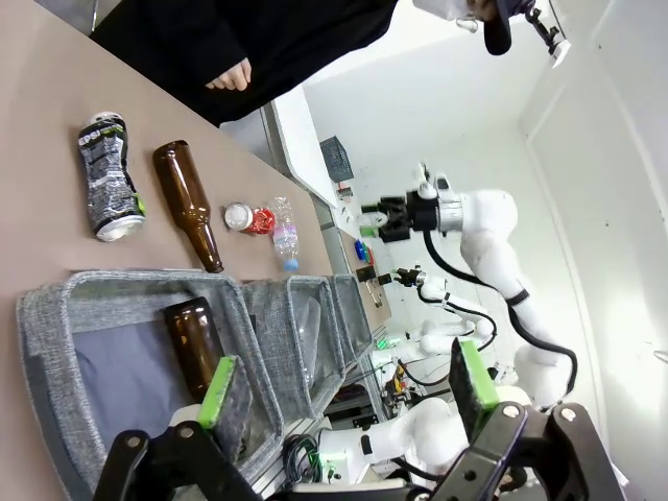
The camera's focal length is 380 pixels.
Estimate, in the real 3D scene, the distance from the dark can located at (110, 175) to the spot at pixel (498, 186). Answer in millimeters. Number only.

3640

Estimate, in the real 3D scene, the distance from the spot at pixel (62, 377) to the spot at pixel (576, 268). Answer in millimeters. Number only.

3878

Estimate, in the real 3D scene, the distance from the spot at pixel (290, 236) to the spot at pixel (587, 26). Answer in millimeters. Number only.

2126

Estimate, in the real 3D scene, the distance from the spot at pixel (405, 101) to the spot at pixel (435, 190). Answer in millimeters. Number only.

2201

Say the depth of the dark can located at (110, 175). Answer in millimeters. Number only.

339

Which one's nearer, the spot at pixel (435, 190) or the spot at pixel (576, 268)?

spot at pixel (435, 190)

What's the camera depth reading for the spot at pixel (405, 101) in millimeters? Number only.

2677

